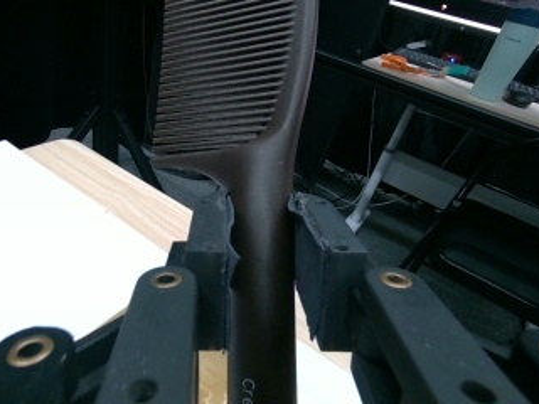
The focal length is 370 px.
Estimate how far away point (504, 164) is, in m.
0.759
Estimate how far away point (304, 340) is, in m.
0.322
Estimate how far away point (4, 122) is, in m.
1.126
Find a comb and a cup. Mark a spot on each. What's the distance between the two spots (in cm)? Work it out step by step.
Comb: at (240, 44), depth ≈ 10.5 cm
Cup: at (526, 24), depth ≈ 79.8 cm
Difference across the image ≈ 73.6 cm
Depth difference = 79.8 - 10.5 = 69.3 cm
Distance = sqrt(difference across the image^2 + depth difference^2) = sqrt(73.6^2 + 69.3^2) = 101.1 cm
